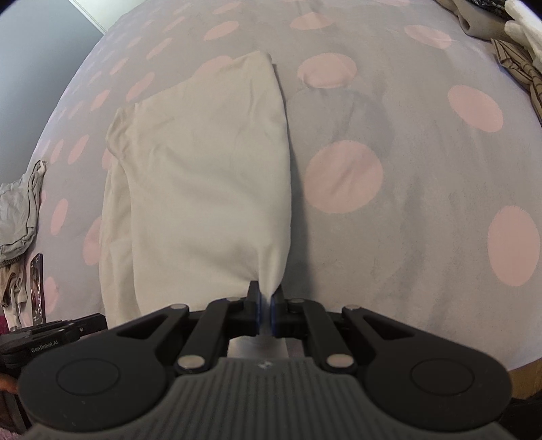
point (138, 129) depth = 0.269m
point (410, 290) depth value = 0.166m
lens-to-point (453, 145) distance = 0.182m
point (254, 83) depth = 0.250m
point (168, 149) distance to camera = 0.236m
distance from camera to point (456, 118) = 0.187m
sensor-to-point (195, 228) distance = 0.190m
